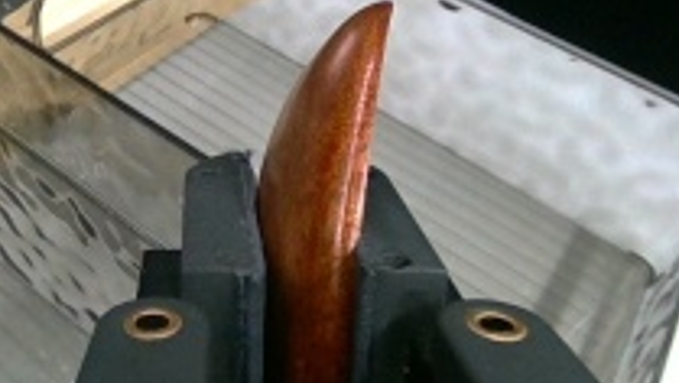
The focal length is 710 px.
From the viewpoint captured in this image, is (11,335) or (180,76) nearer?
(11,335)

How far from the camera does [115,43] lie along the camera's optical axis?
31.8 cm

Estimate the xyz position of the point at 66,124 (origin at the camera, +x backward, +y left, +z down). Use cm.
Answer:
(-22.6, 9.2, -2.2)

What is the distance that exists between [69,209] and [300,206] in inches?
5.15

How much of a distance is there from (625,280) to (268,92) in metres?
0.178

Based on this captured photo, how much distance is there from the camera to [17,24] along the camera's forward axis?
0.256 metres

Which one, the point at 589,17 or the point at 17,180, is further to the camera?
the point at 589,17

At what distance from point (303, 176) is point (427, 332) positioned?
2.3cm

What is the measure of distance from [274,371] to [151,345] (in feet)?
0.070

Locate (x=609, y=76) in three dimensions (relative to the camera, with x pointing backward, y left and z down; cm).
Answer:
(-29.1, -10.1, -4.5)

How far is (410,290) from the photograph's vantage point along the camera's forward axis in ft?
0.260

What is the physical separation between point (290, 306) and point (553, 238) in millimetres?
264

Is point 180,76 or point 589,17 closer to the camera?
point 180,76

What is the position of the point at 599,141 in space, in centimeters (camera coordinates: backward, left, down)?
(-30.9, -10.4, -2.1)

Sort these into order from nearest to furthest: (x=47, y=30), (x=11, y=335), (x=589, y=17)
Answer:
(x=11, y=335), (x=47, y=30), (x=589, y=17)

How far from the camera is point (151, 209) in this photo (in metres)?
0.224

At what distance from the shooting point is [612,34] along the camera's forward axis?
0.776 meters

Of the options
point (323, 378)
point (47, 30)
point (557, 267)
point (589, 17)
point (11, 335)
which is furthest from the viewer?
point (589, 17)

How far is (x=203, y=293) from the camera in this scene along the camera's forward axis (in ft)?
0.253

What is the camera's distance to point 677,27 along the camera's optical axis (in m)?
0.734

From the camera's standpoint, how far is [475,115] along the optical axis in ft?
1.083

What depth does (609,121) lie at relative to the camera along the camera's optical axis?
0.302 meters

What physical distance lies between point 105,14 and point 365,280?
26.4cm
